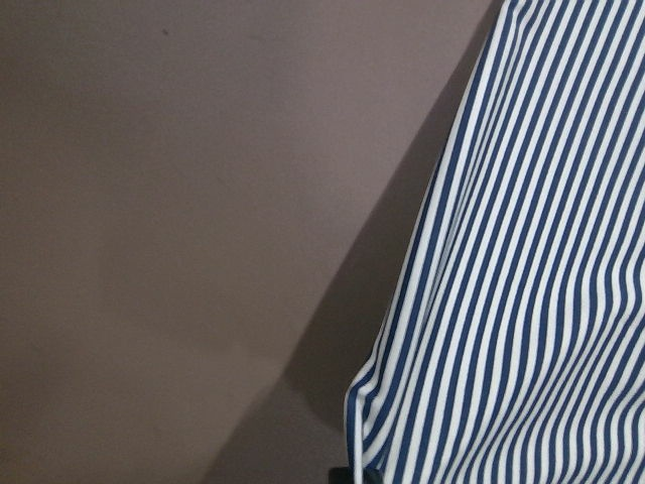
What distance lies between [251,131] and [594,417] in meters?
0.195

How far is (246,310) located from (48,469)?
0.108 metres

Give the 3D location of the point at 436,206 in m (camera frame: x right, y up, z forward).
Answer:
(0.047, 0.016, 0.194)

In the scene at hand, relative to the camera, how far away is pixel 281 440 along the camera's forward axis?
20.3 centimetres

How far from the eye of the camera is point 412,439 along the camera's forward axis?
17.8 cm

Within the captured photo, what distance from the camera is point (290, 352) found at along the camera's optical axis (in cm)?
20.5

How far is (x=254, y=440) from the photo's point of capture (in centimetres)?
20.3

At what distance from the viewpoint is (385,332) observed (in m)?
0.187

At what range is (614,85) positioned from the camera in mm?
209

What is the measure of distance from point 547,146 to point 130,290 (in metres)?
0.193

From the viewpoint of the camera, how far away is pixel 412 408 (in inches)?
7.13

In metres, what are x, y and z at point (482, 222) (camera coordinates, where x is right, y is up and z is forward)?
(0.068, 0.010, 0.200)

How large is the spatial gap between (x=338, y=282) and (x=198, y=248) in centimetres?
6.3

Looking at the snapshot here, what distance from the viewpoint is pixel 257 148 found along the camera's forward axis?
207 millimetres

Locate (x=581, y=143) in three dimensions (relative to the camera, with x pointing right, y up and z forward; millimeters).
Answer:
(114, 45, 208)

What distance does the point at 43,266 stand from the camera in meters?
0.203

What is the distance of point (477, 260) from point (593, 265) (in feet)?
0.177

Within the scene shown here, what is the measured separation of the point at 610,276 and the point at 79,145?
239mm
